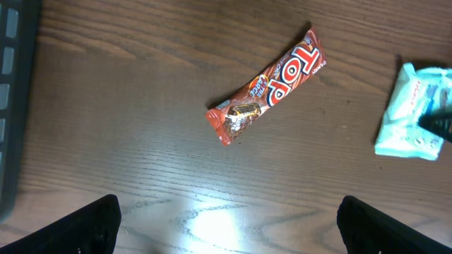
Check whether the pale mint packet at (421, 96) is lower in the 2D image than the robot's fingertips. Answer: no
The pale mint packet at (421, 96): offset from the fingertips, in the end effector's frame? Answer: right by 10.6 inches, down by 1.1 inches, forward by 9.2 inches
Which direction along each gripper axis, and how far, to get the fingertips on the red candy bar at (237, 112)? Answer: right by 0.5 inches, down by 1.4 inches, forward by 7.5 inches
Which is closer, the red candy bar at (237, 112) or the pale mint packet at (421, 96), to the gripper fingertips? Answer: the red candy bar
